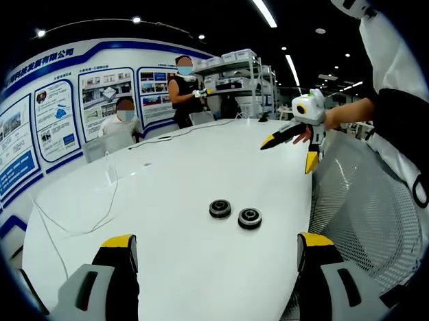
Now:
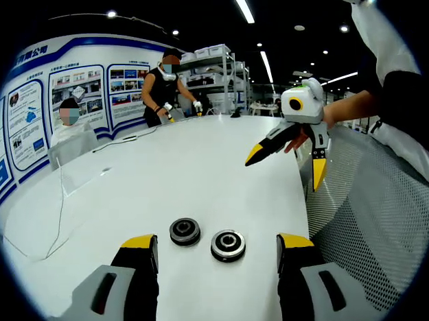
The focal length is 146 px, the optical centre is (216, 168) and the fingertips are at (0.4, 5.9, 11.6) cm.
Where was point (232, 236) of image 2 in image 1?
[253, 211]
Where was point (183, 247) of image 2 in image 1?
[218, 219]
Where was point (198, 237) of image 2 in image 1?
[229, 212]
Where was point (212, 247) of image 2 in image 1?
[239, 217]
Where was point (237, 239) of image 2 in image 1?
[256, 213]
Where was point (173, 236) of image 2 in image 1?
[211, 211]
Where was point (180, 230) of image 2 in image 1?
[217, 206]
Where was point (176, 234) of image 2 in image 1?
[214, 209]
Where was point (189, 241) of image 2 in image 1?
[223, 214]
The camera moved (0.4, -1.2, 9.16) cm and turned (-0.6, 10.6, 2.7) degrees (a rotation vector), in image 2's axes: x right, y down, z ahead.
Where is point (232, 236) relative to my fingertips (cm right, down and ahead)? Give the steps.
Same point in image 1: (253, 211)
Lens distortion: too large to triangulate
Estimated depth: about 16.4 cm
Right of the camera: about 2.0 cm
Down from the camera: about 8.5 cm
Offset = (right, down, depth) - fingertips = (2.0, 8.5, 16.4) - (0.4, 5.9, 11.6) = (1.6, 2.6, 4.8) cm
Would the fingertips close on that exact spot? no
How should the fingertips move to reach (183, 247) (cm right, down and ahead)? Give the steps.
Same point in image 1: (218, 219)
Lens distortion: too large to triangulate
Estimated depth: about 17.2 cm
Right of the camera: about -4.4 cm
Down from the camera: about 10.8 cm
Offset = (right, down, depth) - fingertips = (-4.4, 10.8, 17.2) - (0.4, 5.9, 11.6) = (-4.8, 4.9, 5.6) cm
Would the fingertips close on that exact spot? no
